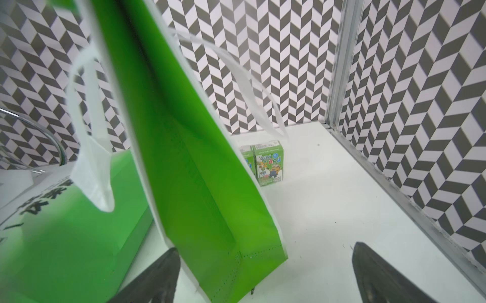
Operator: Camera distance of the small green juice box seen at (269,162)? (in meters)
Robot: About 0.302 m.
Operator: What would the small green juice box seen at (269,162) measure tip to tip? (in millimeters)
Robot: About 75 mm.
